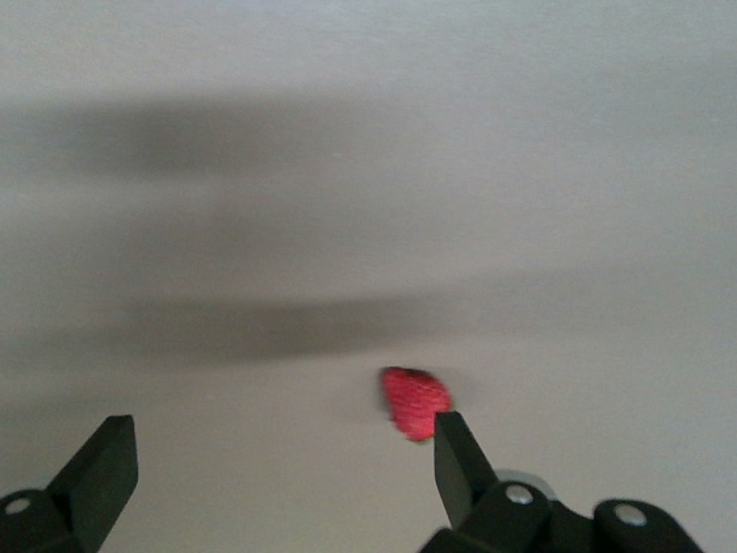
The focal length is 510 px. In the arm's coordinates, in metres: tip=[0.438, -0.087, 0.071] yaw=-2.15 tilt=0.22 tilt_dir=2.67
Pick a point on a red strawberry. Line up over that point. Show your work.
Red strawberry: at (417, 396)
Where the gripper would land: (290, 310)
Error right in the picture ≈ 0.061 m
Error up in the picture ≈ -0.044 m
Picture right, in the arm's axes = (cos(yaw), sin(yaw)) = (cos(-2.15), sin(-2.15)) = (-0.547, -0.837)
Picture up, in the arm's axes = (-sin(yaw), cos(yaw)) = (0.837, -0.547)
Move = error right × picture right + error up × picture up = 0.061 × (-0.547, -0.837) + (-0.044) × (0.837, -0.547) = (-0.070, -0.027) m
Goal = tip + move = (0.438, -0.087) + (-0.070, -0.027) = (0.368, -0.114) m
Length of the move = √((-0.070)² + (-0.027)²) = 0.075 m
Lined up already (within 0.02 m)? 0.075 ≥ 0.02, so no
